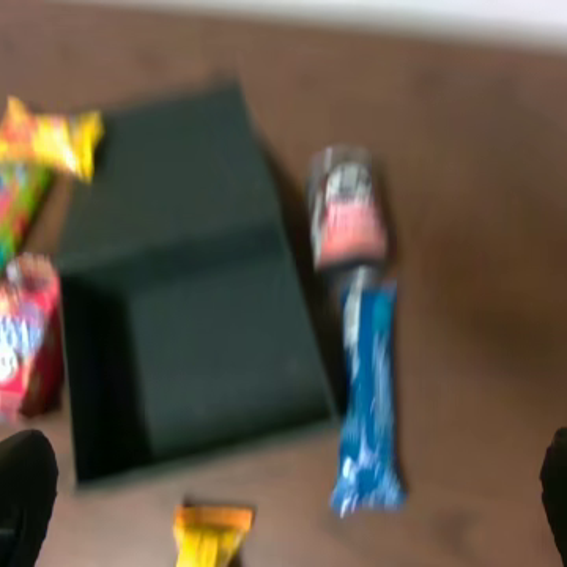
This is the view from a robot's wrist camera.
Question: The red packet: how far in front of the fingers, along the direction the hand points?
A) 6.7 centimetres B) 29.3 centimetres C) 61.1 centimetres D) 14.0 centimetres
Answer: B)

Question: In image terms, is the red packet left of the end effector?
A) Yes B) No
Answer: A)

